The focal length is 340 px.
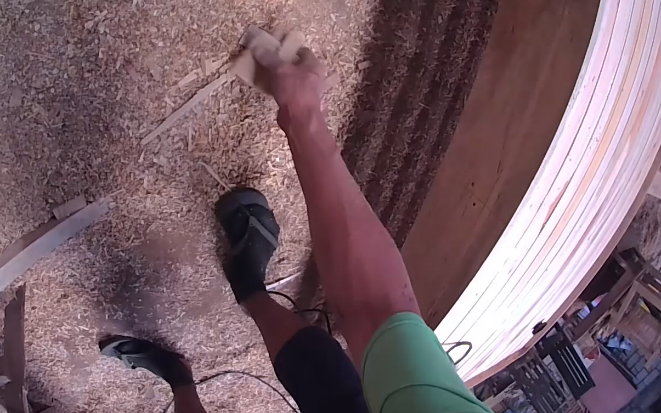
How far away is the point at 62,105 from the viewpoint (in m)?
0.336

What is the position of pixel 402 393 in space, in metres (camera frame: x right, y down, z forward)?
(0.060, 0.148, 0.234)

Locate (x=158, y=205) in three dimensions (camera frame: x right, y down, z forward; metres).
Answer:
(-0.319, -0.003, 0.567)

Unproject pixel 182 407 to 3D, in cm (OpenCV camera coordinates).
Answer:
(-35.7, 50.3, 67.0)

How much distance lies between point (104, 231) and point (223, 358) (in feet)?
2.052

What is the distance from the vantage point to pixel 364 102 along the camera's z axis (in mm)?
651

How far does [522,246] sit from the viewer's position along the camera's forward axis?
55.8 centimetres

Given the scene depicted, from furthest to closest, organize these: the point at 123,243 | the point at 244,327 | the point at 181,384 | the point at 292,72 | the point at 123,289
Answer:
the point at 244,327 → the point at 181,384 → the point at 123,289 → the point at 123,243 → the point at 292,72

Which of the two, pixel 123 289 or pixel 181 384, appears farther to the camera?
pixel 181 384

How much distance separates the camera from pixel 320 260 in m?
0.384

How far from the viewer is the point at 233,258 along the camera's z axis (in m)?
0.687

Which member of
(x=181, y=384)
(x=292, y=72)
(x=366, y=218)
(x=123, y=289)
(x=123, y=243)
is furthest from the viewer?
(x=181, y=384)

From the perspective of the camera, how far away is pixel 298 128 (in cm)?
39.2

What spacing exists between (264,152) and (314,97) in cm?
24.8

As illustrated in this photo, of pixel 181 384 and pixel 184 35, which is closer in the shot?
pixel 184 35

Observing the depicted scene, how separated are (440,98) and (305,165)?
494 mm

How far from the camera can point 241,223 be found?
2.174ft

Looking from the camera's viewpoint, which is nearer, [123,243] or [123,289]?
[123,243]

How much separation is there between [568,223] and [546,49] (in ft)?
1.584

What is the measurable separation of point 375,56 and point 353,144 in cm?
19.4

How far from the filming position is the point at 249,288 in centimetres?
69.3

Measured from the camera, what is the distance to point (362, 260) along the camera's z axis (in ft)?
1.124

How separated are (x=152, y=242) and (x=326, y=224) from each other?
422 millimetres
